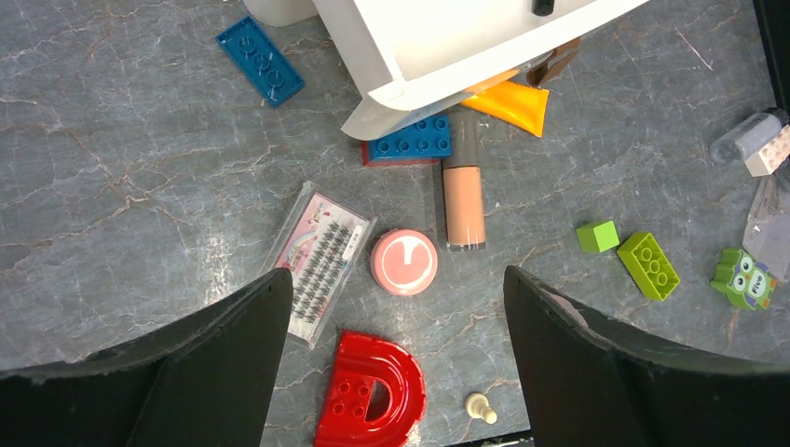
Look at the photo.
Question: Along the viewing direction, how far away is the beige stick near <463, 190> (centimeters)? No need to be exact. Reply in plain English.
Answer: The camera is separated from the beige stick near <463, 190> by 33 centimeters.

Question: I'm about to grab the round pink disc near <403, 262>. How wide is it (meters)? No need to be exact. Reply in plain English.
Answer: The span of the round pink disc near <403, 262> from edge to edge is 0.06 meters.

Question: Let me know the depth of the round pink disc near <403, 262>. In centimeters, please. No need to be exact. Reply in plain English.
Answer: From the lens, the round pink disc near <403, 262> is about 33 centimeters away.

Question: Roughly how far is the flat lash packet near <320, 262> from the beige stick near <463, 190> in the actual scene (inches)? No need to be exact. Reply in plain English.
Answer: Taking depth into account, the flat lash packet near <320, 262> and the beige stick near <463, 190> are 5 inches apart.

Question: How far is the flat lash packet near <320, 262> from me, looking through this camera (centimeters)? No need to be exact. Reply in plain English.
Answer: Seen from the camera, the flat lash packet near <320, 262> lies at a depth of 32 centimeters.

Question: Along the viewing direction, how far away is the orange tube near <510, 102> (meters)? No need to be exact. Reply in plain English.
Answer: The orange tube near <510, 102> lies at roughly 0.36 meters from the camera.

